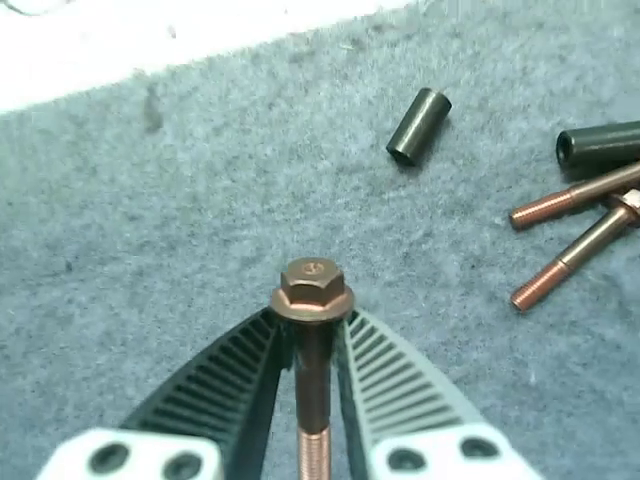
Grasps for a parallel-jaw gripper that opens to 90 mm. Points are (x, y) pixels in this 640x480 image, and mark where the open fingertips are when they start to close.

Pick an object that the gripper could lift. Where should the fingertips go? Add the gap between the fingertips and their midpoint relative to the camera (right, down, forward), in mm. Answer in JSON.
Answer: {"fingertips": [[383, 110], [452, 149]], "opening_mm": 40, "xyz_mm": [49, -55, 226]}

